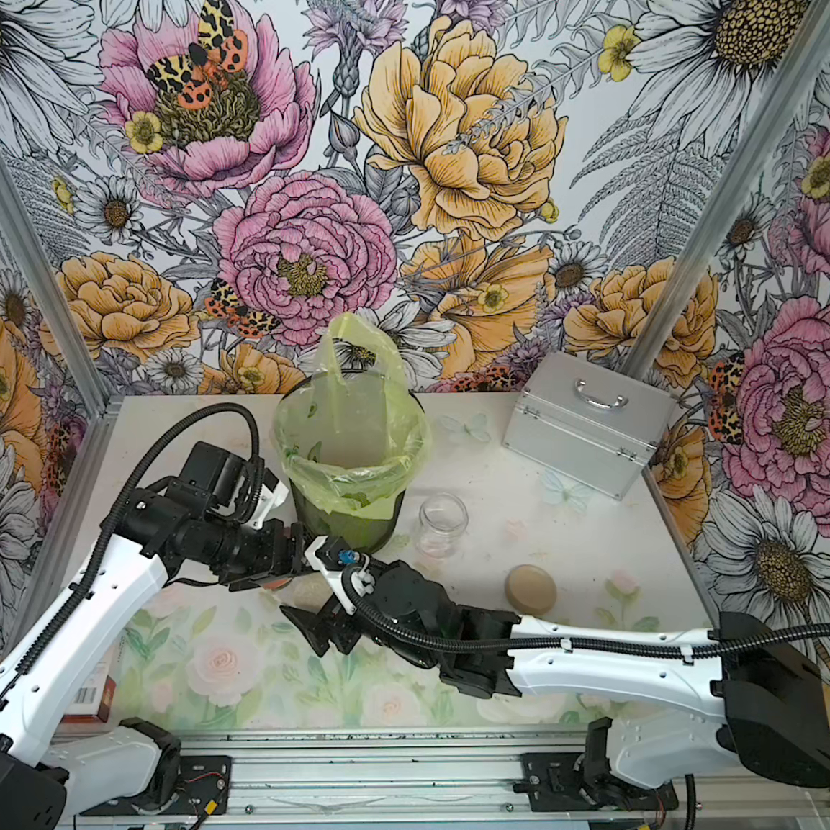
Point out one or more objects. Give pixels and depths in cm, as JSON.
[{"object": "yellow-green plastic bin bag", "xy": [353, 434], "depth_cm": 98.7}]
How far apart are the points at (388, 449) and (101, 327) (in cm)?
66.5
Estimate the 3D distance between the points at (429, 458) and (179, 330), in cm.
63.3
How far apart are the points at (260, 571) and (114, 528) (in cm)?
19.2
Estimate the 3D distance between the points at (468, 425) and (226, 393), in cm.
55.4
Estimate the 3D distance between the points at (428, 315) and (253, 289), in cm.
35.5
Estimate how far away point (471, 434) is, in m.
1.174
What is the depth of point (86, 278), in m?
1.045
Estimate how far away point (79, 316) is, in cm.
110.7
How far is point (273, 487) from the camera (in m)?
0.717
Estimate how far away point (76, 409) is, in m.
1.194
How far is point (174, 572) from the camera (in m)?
0.532
